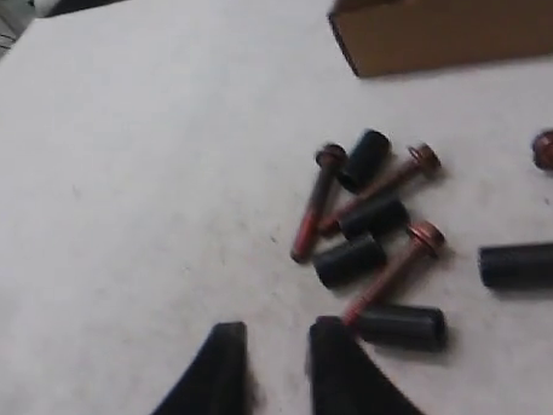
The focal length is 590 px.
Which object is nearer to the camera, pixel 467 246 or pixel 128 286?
pixel 467 246

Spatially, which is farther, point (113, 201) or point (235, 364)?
point (113, 201)

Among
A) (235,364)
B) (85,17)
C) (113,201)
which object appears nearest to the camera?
(235,364)

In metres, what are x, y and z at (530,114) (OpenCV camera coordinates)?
(0.129, -0.047, 0.303)

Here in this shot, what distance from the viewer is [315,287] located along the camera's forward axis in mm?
292

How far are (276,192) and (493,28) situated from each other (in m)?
0.151

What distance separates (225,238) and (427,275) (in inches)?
4.93

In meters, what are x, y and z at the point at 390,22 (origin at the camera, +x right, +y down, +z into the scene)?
(0.067, -0.109, 0.348)

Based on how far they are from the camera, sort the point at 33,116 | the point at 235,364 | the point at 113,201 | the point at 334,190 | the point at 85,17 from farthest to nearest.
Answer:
the point at 85,17 > the point at 33,116 > the point at 113,201 > the point at 334,190 > the point at 235,364

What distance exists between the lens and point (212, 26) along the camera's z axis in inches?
21.39

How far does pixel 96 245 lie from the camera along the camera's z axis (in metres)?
0.398

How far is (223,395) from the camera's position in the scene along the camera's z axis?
3.64 inches

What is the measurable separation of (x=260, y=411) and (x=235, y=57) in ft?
1.015

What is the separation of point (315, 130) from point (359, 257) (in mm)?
127

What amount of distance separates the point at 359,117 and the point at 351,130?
0.034 ft

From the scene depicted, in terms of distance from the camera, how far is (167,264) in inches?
13.89

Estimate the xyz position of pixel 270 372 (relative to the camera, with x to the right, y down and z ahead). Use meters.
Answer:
(-0.003, 0.075, 0.272)

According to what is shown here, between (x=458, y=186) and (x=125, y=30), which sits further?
(x=125, y=30)

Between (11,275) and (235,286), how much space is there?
0.635 feet

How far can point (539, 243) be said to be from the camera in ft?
0.777

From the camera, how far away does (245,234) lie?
341 mm

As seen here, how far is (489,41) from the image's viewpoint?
1.099 ft

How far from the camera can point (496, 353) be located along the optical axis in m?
0.231
